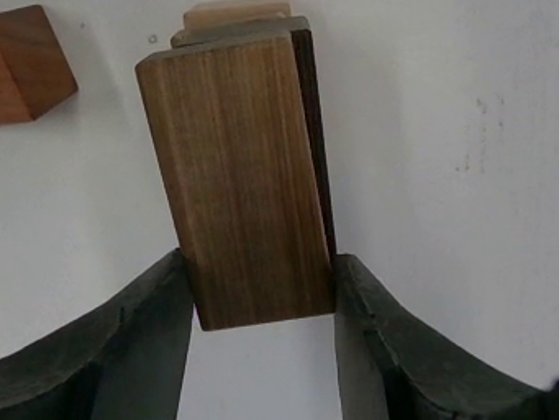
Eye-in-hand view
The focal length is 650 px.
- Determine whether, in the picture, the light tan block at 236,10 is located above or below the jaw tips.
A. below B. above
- B
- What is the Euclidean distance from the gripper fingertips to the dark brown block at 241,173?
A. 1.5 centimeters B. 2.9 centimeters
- B
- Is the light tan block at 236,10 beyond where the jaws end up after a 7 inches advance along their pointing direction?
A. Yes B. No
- B
